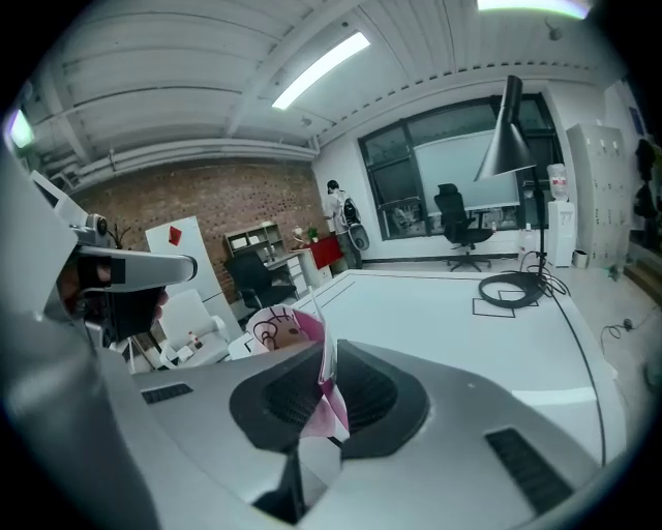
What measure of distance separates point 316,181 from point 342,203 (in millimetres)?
1439

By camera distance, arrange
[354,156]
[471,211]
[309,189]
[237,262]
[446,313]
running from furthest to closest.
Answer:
[309,189]
[354,156]
[471,211]
[237,262]
[446,313]

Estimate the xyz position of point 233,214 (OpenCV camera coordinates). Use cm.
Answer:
(-143.9, -74.4, 201.5)

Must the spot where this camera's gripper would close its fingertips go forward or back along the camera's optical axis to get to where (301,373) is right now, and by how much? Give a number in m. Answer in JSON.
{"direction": "back", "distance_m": 0.034}

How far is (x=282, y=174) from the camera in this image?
2634mm

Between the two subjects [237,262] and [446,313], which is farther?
[237,262]

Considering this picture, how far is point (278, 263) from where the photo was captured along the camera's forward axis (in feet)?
6.960

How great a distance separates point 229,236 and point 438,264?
10.332 feet

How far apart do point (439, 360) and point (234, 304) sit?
2417mm

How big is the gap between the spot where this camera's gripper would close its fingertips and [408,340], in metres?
0.251

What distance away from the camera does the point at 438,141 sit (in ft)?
6.146

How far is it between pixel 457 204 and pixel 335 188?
73.70 inches

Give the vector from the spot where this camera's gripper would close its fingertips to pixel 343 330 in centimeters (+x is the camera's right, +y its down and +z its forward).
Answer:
(3.6, 10.3, 25.2)

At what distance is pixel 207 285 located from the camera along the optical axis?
1310mm

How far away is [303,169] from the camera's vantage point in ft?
9.842

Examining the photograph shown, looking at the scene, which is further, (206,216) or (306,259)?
(306,259)

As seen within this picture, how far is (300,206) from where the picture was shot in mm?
2937

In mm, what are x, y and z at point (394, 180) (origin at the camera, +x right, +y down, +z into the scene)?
(1168, -1578, 2585)

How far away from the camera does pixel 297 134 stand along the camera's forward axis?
7.874 ft

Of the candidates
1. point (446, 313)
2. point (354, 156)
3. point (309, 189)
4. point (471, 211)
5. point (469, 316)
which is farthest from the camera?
point (309, 189)

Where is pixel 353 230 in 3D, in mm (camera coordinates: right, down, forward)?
(341, -558, 2424)

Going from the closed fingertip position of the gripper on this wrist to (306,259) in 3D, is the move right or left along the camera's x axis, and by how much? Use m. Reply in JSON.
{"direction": "left", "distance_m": 0.392}

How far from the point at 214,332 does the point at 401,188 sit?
3.416 meters

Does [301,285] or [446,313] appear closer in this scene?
[446,313]

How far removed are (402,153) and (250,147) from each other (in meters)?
2.532

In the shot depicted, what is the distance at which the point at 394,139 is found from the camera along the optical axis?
2289 mm

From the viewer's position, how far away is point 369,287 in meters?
0.536
